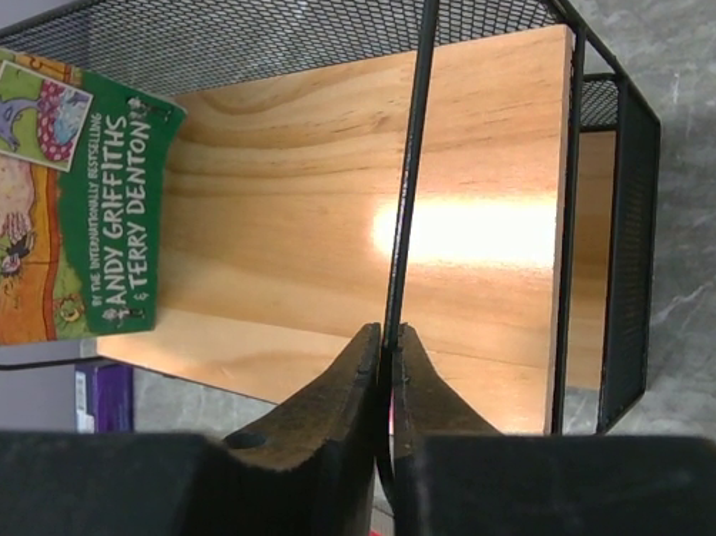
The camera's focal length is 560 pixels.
fingertip-to-book near (x=52, y=148) lateral offset (cm; positive means right) = -16
remaining gripper advance to the book near (x=52, y=148) (cm) = 12
